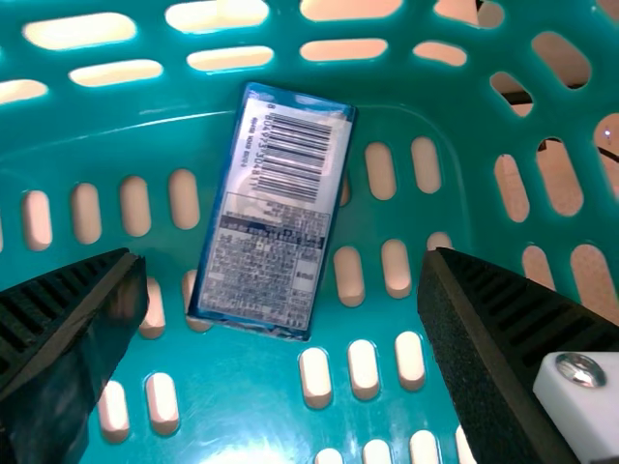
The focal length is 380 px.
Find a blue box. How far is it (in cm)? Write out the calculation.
Position in the image: (277, 207)
Opposite edges: (246, 329), (296, 93)
Apparent span = √((296 - 246)² + (329 - 93)²) = 241 px
Physical span ≈ 7.6 cm
Distance from the camera = focal length × physical span / apparent span = 380 × 7.6 / 241 = 12.0 cm
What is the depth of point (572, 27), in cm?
8.5
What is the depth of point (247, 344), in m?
0.138
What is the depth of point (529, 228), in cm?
11.7
